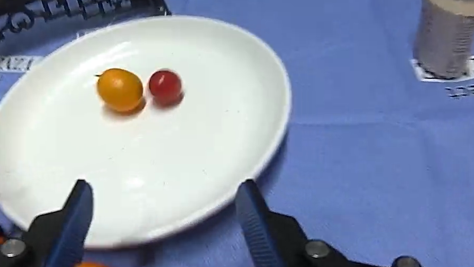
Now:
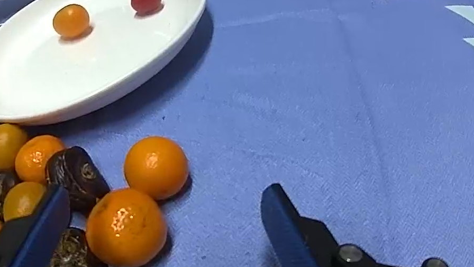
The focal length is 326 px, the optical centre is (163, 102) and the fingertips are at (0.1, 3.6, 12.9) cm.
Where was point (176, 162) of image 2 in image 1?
out of view
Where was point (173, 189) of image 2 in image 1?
out of view
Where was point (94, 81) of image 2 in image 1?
[150, 183]
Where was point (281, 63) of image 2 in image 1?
[364, 186]
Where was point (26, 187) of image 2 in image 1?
out of view
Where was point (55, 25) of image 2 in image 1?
[98, 91]
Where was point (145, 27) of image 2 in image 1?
[214, 118]
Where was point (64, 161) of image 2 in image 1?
out of view
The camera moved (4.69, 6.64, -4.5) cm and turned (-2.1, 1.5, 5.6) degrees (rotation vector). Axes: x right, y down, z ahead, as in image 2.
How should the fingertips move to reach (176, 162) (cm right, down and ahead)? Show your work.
In image 1: out of view, so can't triangulate
Depth by eye ≈ 16.8 cm
Right of the camera = (x − centre x) × depth ÷ focal length = (176 − 163) × 16.8 ÷ 326 = 0.7 cm
Down from the camera = (y − centre y) × depth ÷ focal length = (162 − 102) × 16.8 ÷ 326 = 3.1 cm
From the fingertips = (right, down, depth) − fingertips = (0.7, 3.1, 16.8) − (0.1, 3.6, 12.9) = (0.6, -0.5, 3.9) cm
Between the fingers? no
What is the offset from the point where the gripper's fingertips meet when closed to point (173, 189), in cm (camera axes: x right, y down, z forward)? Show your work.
In image 1: out of view, so can't triangulate
Depth by eye ≈ 16.7 cm
Right of the camera = (x − centre x) × depth ÷ focal length = (173 − 163) × 16.7 ÷ 326 = 0.5 cm
Down from the camera = (y − centre y) × depth ÷ focal length = (189 − 102) × 16.7 ÷ 326 = 4.5 cm
From the fingertips = (right, down, depth) − fingertips = (0.5, 4.5, 16.7) − (0.1, 3.6, 12.9) = (0.4, 0.9, 3.8) cm
Between the fingers? no
